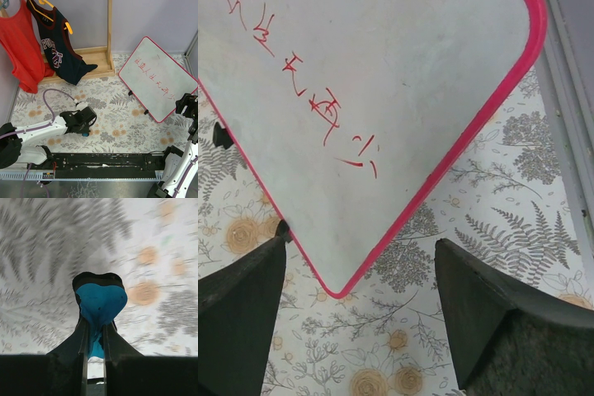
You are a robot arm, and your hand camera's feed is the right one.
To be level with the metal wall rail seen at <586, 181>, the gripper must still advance 0.197 m.
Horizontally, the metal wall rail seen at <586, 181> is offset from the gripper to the right.
